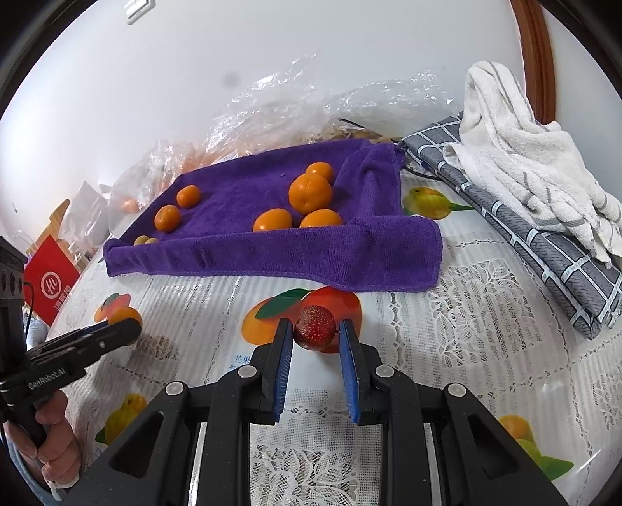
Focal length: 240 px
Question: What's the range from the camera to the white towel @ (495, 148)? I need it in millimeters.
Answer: Roughly 165 millimetres.

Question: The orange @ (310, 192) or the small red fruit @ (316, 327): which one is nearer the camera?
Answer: The closer one is the small red fruit.

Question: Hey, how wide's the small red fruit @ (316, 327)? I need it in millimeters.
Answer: Maybe 20 millimetres.

